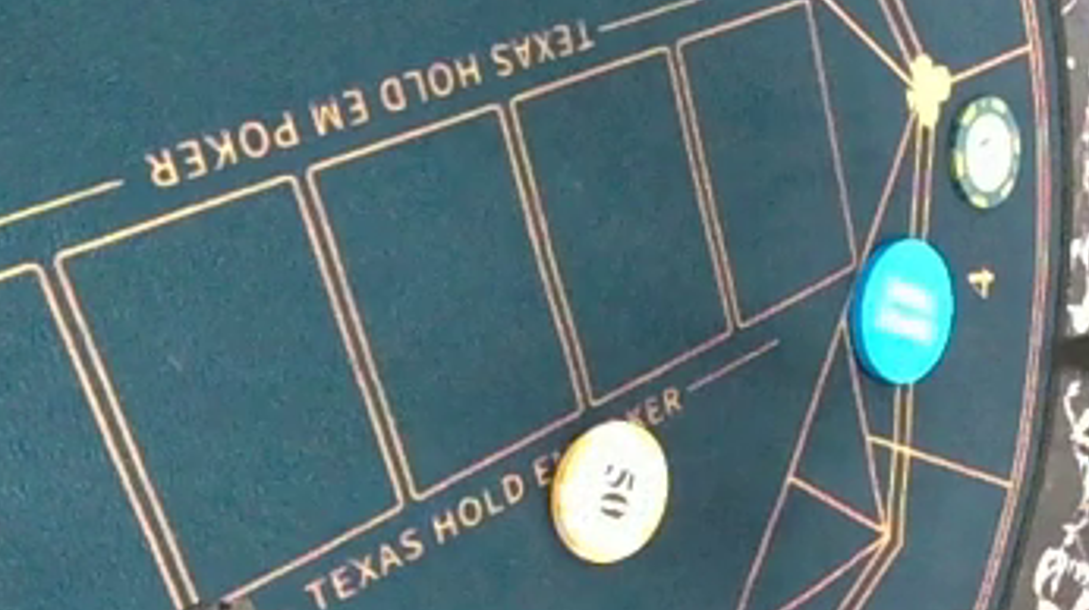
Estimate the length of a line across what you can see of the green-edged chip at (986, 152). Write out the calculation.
Actual span ≈ 4.0 cm
Endpoints: (986, 99), (986, 209)
Span in pixels = 209 − 99 = 110 px
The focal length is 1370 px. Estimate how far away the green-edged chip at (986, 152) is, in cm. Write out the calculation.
Depth = focal length × actual span ÷ span in pixels = 1370 × 4.0 ÷ 110 = 49.8 cm
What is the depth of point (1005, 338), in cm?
52.7
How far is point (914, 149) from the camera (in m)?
0.476
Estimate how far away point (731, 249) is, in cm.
42.1
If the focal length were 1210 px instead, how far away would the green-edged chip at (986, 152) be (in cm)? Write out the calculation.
Depth = focal length × actual span ÷ span in pixels = 1210 × 4.0 ÷ 110 = 44.0 cm
